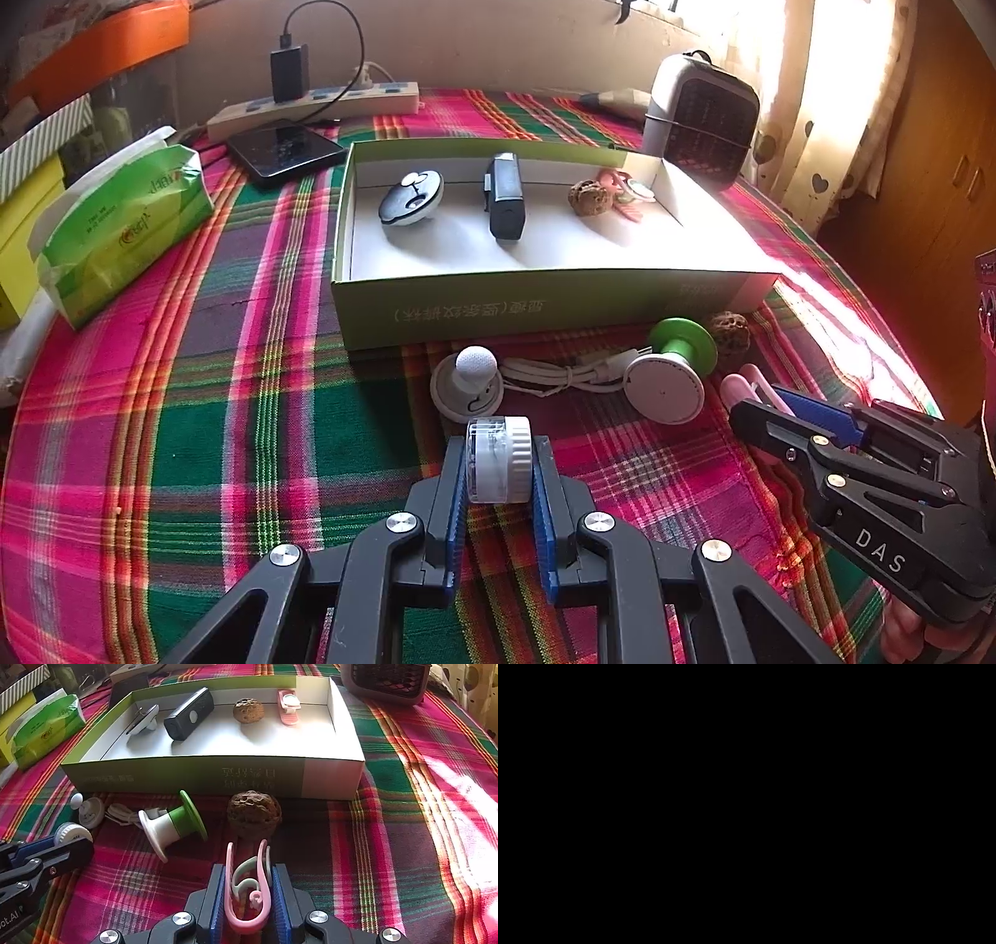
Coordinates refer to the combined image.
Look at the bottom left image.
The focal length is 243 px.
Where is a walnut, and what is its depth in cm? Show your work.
Pixel: (254, 814)
Endpoints: (227, 816), (281, 816)
Apparent span = 281 - 227 = 54 px
Physical span ~ 3.0 cm
Depth = focal length * physical span / apparent span = 243 * 3.0 / 54 = 13.5 cm
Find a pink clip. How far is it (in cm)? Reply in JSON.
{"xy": [248, 893], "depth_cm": 11.2}
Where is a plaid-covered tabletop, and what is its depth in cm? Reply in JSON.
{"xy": [425, 822], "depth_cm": 13.7}
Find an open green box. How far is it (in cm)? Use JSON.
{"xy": [208, 779], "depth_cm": 15.7}
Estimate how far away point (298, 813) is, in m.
0.15
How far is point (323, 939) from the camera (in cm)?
6.7
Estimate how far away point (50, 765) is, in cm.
24.6
